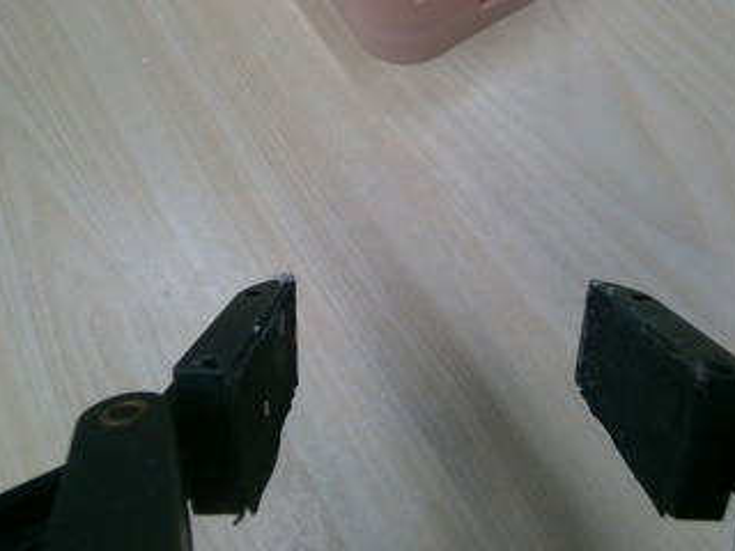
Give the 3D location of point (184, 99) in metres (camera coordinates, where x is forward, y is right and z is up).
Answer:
(0.184, -0.066, 0.064)

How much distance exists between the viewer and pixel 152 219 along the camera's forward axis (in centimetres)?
17.4

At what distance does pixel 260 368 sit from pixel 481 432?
0.08m

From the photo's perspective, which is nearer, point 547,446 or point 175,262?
point 547,446

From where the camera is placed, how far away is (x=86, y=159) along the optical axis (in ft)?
0.61

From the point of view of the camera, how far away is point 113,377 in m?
0.16

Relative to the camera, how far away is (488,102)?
0.530 feet

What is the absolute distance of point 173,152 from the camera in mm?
179

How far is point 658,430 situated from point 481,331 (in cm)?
7.2

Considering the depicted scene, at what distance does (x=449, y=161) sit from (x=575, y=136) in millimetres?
40

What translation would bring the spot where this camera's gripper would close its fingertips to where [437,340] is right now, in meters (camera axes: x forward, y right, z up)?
(0.034, 0.007, -0.011)

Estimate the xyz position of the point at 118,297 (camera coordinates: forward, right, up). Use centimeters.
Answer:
(16.9, -8.3, -0.7)

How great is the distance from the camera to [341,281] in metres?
0.16

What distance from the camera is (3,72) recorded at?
8.01 inches

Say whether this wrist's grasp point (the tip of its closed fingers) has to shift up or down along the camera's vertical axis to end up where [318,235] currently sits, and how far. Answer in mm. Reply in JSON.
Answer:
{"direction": "up", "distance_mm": 21}

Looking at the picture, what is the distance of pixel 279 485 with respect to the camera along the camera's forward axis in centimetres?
14.4

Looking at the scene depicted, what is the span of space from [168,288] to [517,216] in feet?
0.38

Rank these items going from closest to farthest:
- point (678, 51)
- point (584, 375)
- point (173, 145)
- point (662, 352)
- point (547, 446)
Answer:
1. point (662, 352)
2. point (584, 375)
3. point (547, 446)
4. point (678, 51)
5. point (173, 145)

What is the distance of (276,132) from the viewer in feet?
0.57

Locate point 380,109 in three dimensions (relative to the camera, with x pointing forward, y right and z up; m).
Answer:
(0.168, 0.004, 0.056)

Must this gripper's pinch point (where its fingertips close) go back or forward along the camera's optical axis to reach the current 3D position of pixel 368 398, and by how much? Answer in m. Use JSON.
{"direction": "forward", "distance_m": 0.034}

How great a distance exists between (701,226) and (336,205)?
110mm

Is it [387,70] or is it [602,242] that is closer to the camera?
[602,242]

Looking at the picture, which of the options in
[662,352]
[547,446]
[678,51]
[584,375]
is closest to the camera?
[662,352]

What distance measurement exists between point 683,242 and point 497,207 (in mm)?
54

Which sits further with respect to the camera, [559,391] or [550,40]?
[550,40]

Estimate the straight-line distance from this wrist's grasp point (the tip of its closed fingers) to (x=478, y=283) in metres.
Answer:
0.04
